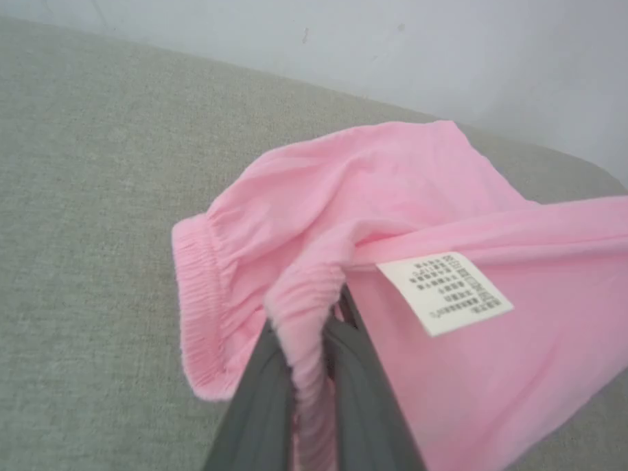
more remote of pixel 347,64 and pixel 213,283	pixel 347,64
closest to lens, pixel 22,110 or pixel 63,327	pixel 63,327
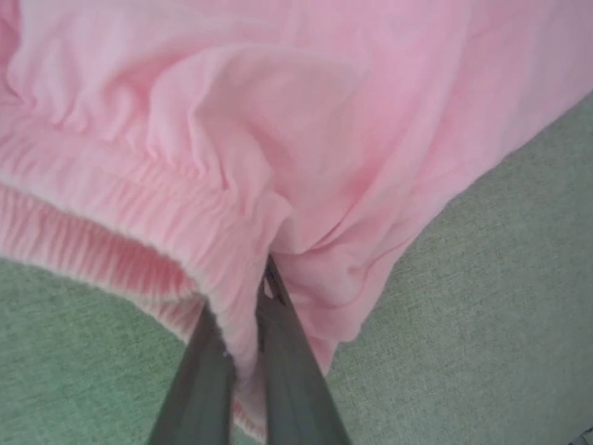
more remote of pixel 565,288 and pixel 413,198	pixel 565,288
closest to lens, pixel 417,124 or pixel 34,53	pixel 34,53
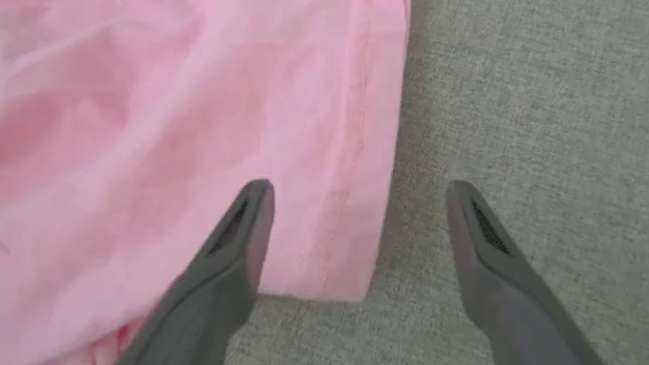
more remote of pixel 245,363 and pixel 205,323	pixel 245,363
